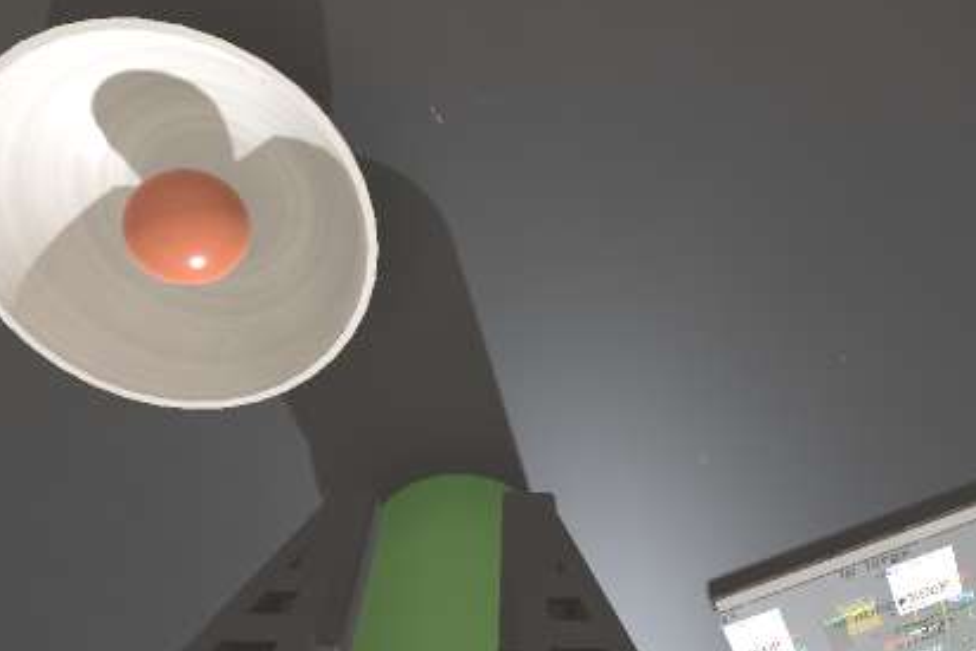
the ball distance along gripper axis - 0.113 m.
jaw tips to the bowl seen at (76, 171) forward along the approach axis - 0.139 m.
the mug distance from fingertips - 0.162 m.
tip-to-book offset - Right: 0.228 m, then down: 0.254 m, then forward: 0.163 m.
